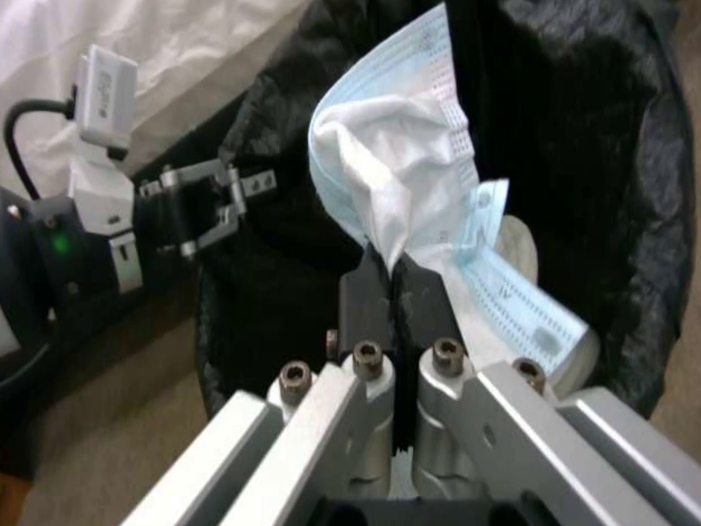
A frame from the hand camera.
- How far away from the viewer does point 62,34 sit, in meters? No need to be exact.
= 0.41
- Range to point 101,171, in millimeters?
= 208
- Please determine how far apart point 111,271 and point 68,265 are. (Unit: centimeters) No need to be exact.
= 2
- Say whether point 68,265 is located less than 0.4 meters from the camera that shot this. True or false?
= true
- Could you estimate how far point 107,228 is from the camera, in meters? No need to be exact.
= 0.20
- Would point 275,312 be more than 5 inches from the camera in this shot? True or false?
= true
